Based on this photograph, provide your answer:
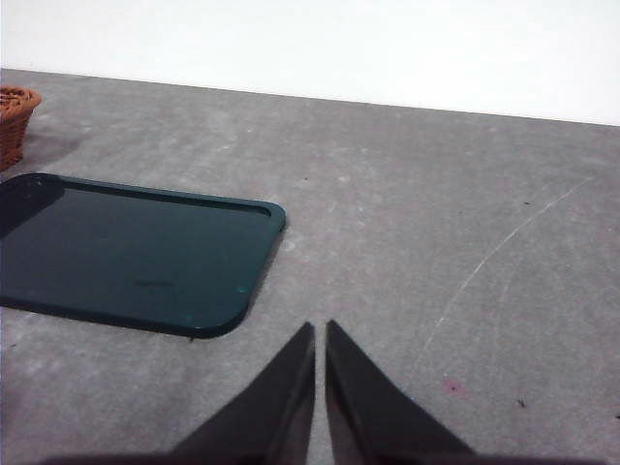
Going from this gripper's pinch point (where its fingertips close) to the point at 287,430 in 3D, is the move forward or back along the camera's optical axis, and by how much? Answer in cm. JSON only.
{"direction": "back", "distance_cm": 4.5}

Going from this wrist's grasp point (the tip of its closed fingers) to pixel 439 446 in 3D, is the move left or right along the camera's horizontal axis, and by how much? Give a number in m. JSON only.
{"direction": "right", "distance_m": 0.018}

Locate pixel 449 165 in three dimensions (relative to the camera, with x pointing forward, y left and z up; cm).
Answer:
(50.8, -15.2, 7.7)

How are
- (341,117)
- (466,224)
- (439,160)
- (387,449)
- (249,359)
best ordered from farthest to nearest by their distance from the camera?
1. (341,117)
2. (439,160)
3. (466,224)
4. (249,359)
5. (387,449)

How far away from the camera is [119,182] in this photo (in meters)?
0.434

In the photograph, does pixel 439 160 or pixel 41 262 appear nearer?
pixel 41 262

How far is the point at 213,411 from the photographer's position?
0.758ft

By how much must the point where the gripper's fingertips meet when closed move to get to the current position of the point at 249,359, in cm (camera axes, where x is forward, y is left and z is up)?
(13.7, 4.2, -4.7)

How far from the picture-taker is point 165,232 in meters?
0.362

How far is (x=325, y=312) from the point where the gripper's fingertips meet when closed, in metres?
0.175

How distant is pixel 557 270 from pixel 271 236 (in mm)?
230

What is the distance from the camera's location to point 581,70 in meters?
0.620

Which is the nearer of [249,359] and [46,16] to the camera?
[249,359]

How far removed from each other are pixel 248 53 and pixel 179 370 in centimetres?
55.8

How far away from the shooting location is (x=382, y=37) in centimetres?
63.8

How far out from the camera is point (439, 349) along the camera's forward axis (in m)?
0.274

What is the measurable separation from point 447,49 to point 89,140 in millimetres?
495

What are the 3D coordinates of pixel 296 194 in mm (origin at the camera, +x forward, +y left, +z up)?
(432, 21, 37)

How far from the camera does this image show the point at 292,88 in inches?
27.42

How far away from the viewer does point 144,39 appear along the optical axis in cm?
69.4

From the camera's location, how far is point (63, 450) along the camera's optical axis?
209 mm

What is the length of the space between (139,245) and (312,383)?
0.275 m

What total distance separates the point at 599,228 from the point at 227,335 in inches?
13.76

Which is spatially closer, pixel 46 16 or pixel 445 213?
pixel 445 213

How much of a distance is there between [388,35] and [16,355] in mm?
592

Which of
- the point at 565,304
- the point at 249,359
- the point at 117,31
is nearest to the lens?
the point at 249,359

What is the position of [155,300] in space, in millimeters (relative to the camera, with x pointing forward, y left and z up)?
(292, 108, -47)
